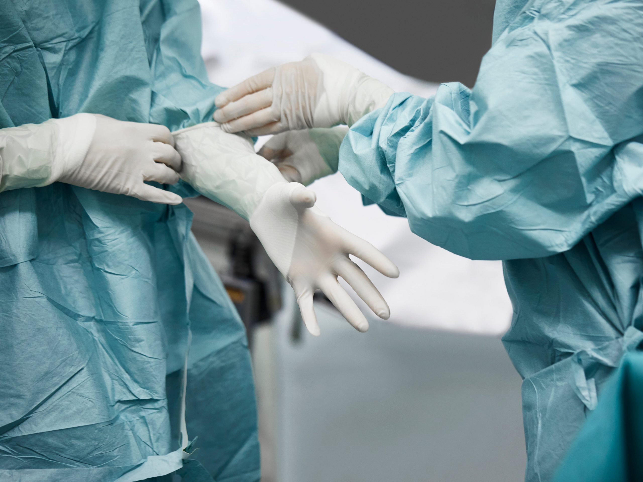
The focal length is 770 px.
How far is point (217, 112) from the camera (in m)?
0.82
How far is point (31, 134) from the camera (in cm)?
73.0
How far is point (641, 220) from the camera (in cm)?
62.2
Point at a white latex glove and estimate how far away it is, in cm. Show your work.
Pixel: (283, 223)
Endpoints: (187, 128), (386, 317)
Size in the image = √((386 − 187)² + (317 − 128)²) = 274 px
True size ≈ 27.0 cm
Depth = focal length × true size / size in the image = 770 × 27.0 / 274 = 75.9 cm
